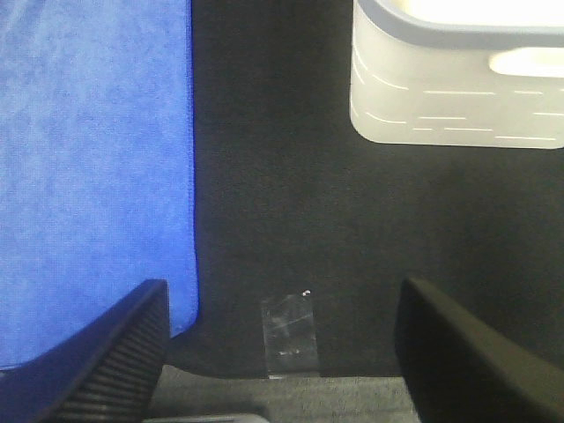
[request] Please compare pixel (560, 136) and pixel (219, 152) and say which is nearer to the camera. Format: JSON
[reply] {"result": "pixel (560, 136)"}
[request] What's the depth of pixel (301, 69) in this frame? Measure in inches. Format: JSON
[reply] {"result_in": 18.0}
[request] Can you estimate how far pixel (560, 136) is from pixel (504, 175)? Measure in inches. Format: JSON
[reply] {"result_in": 2.3}
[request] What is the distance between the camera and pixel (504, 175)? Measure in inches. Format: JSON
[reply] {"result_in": 16.3}
